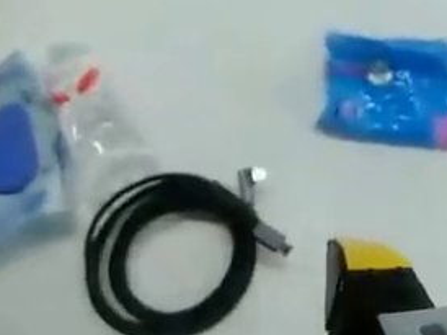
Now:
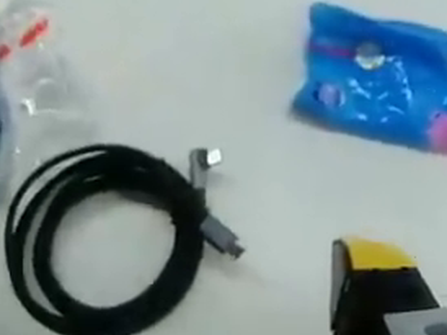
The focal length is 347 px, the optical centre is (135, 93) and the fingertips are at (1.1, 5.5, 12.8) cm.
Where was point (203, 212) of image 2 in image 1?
[254, 220]
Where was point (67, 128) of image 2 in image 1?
[129, 163]
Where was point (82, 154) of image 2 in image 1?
[145, 184]
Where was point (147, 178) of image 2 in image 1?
[204, 198]
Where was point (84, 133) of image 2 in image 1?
[144, 166]
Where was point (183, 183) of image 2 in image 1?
[235, 199]
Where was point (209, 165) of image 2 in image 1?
[255, 182]
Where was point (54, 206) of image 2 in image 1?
[124, 231]
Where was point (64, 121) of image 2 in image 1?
[125, 158]
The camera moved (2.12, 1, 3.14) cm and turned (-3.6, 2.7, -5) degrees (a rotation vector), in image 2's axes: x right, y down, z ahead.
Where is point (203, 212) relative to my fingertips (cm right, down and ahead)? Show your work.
Same point in image 1: (254, 220)
Lens distortion: too large to triangulate
Depth by eye ≈ 15.3 cm
Right of the camera ≈ 3.2 cm
Down from the camera ≈ 5.5 cm
From the fingertips = (right, down, depth) − fingertips = (3.2, 5.5, 15.3) − (1.1, 5.5, 12.8) = (2.1, 0.0, 2.5) cm
Between the fingers? no
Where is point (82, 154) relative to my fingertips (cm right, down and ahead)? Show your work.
Same point in image 1: (145, 184)
Lens distortion: small
With the camera's turn undone = (145, 184) rotated by (3.6, -2.7, 5) degrees = (122, 161)
Parallax in x = 122 − 82 = 40 px
Pixels from centre = 122 − 135 = -13 px
Depth = (focal length × move right − pixels from centre × move ahead) / parallax = (347 × 2.12 − (-13) × 3.14) / 40 = (735.64 − (-40.82)) / 40 = 776.46 / 40 = 19.4 cm
Right of the camera = (x − centre x) × depth / focal length = (82 − 135) × 19.4 / 347 = -3.0 cm
Down from the camera = (y − centre y) × depth / focal length = (154 − 93) × 19.4 / 347 = 3.4 cm
From the fingertips = (right, down, depth) − fingertips = (-3.0, 3.4, 19.4) − (1.1, 5.5, 12.8) = (-4.1, -2.1, 6.6) cm
Between the fingers? no
